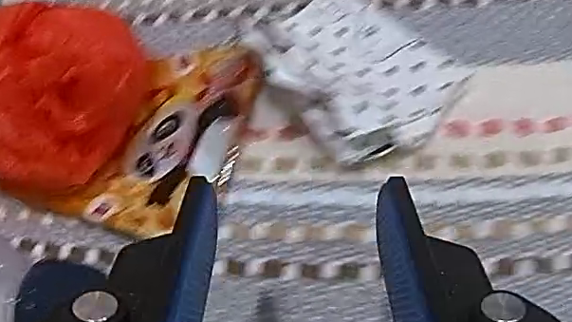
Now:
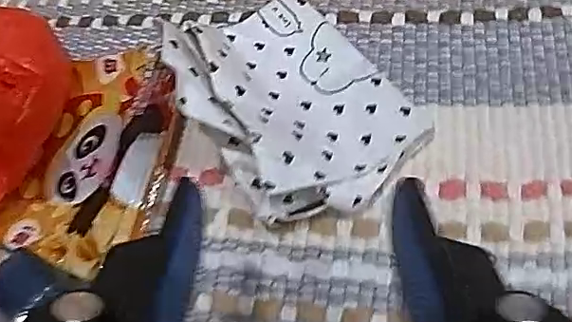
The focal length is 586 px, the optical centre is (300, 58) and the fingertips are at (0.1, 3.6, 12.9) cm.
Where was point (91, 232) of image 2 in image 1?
[170, 203]
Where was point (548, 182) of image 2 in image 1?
[567, 118]
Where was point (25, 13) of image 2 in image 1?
[98, 11]
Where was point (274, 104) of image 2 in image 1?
[340, 71]
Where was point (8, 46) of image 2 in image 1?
[95, 36]
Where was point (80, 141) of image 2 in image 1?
[156, 127]
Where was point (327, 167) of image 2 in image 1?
[391, 115]
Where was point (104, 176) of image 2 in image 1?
[182, 155]
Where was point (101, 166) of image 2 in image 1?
[178, 147]
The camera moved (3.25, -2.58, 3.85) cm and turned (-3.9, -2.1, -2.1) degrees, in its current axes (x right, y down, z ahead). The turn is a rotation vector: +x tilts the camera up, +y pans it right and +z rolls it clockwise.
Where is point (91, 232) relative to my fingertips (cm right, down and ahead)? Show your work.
Same point in image 1: (170, 203)
Lens distortion: too large to triangulate
Depth ≈ 17.9 cm
Right of the camera ≈ -6.9 cm
Down from the camera ≈ 5.8 cm
From the fingertips = (right, down, depth) - fingertips = (-6.9, 5.8, 17.9) - (0.1, 3.6, 12.9) = (-7.0, 2.2, 5.0) cm
Would the fingertips close on that exact spot? no
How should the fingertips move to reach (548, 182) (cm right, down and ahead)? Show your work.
Same point in image 1: (567, 118)
Lens distortion: large, but it has little effect on this depth
Without the rotation = (567, 118) rotated by (3.9, 2.1, 2.1) degrees = (590, 89)
Shift in y = 89 - 182 = -93 px
Pixels from centre = 89 - 58 = 31 px
Depth = (focal length × move down - pixels from centre × move ahead) / shift = (586 × (-2.58) - 31 × 3.85) / (-93) = (-1511.88 - 119.35) / (-93) = -1631.23 / (-93) = 17.5 cm
Right of the camera ≈ 8.1 cm
Down from the camera ≈ 4.0 cm
From the fingertips = (right, down, depth) - fingertips = (8.1, 4.0, 17.5) - (0.1, 3.6, 12.9) = (8.0, 0.4, 4.6) cm
Would the fingertips close on that exact spot? no
